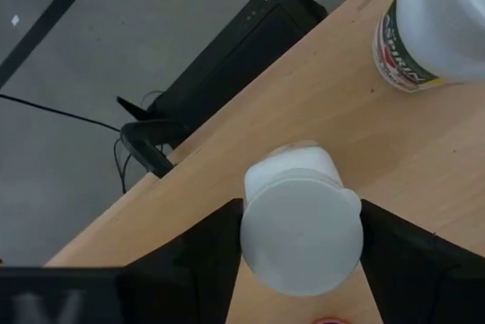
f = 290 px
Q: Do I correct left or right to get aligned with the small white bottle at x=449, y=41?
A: Right
